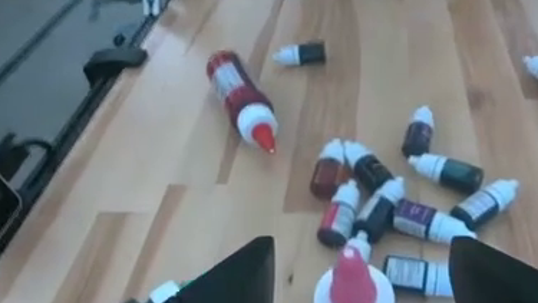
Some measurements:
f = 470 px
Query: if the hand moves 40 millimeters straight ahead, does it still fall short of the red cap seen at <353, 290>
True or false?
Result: false
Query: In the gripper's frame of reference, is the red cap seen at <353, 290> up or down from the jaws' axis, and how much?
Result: Shift 2.9 centimeters down.
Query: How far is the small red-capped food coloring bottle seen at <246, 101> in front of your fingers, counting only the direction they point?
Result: Still 24.7 centimeters.
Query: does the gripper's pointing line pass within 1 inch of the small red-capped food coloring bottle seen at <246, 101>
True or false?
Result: false
